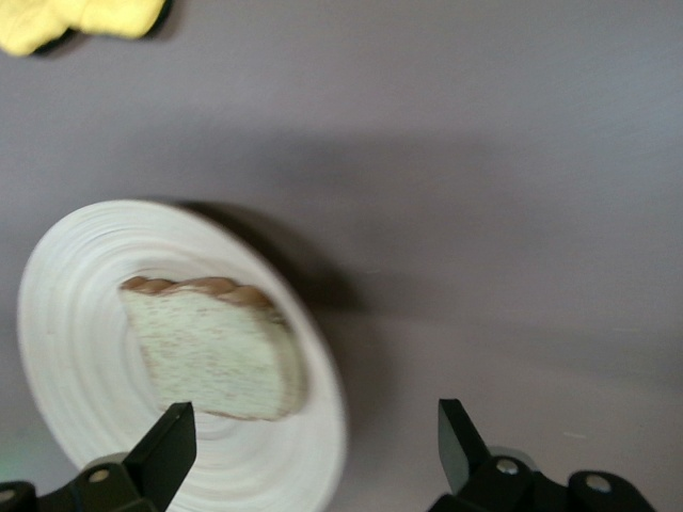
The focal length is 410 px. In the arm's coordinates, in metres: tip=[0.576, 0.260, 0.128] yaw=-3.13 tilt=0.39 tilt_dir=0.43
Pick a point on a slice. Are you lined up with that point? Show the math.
Slice: pixel (219, 347)
Going straight down, the gripper lands at: (394, 294)
Offset right in the picture: about -0.114 m
Offset up in the picture: about -0.038 m
Picture right, in the arm's axes = (cos(yaw), sin(yaw)) = (cos(-3.13), sin(-3.13)) = (-1.000, -0.012)
Picture up, in the arm's axes = (-sin(yaw), cos(yaw)) = (0.012, -1.000)
Move = offset right * picture right + offset up * picture up = -0.114 * (-1.000, -0.012) + (-0.038) * (0.012, -1.000) = (0.114, 0.039) m
New position = tip + move = (0.576, 0.260) + (0.114, 0.039) = (0.690, 0.299) m
Distance to move = sqrt(0.114^2 + 0.039^2) = 0.120 m
Lined up (within 0.02 m)? 0.120 >= 0.02, so no
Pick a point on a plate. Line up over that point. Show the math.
Plate: pixel (91, 384)
Going straight down, the gripper lands at: (394, 294)
Offset right in the picture: about -0.276 m
Offset up in the picture: about -0.112 m
Picture right, in the arm's axes = (cos(yaw), sin(yaw)) = (cos(-3.13), sin(-3.13)) = (-1.000, -0.012)
Picture up, in the arm's axes = (-sin(yaw), cos(yaw)) = (0.012, -1.000)
Move = offset right * picture right + offset up * picture up = -0.276 * (-1.000, -0.012) + (-0.112) * (0.012, -1.000) = (0.275, 0.115) m
New position = tip + move = (0.576, 0.260) + (0.275, 0.115) = (0.851, 0.375) m
Distance to move = sqrt(0.275^2 + 0.115^2) = 0.298 m
Lined up before moving (within 0.02 m)? 0.298 >= 0.02, so no
